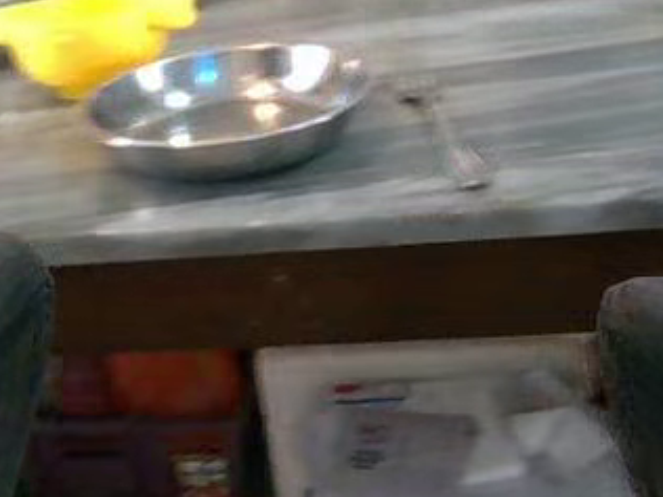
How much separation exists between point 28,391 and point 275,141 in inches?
12.03

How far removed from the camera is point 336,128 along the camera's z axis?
1.360ft

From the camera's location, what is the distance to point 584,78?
494 mm

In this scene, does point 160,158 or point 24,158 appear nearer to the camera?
point 160,158

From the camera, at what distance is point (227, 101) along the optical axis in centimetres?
48.8

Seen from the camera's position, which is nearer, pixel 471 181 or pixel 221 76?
pixel 471 181

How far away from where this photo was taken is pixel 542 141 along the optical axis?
42.3cm

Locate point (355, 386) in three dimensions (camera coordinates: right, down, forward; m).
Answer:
(0.025, 0.155, 0.960)

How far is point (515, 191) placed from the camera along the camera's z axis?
0.378 metres

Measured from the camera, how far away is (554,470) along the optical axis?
2.752 ft

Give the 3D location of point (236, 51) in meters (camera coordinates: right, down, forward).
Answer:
(-0.058, -0.118, 0.500)

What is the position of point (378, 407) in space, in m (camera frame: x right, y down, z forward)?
(0.049, 0.172, 0.927)

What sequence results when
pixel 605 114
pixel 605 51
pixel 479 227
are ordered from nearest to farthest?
pixel 479 227 < pixel 605 114 < pixel 605 51

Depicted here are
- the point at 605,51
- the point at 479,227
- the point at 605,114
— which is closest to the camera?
the point at 479,227

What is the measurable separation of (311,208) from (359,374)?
2.019 ft

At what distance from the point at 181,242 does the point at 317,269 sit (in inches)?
2.50

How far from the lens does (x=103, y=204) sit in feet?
1.315

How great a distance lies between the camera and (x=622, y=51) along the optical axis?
20.99 inches

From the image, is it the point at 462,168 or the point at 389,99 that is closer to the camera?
the point at 462,168

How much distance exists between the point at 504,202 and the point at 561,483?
0.535 metres

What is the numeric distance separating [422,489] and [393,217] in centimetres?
52.5

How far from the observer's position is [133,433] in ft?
3.456

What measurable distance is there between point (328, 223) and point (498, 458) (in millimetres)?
552
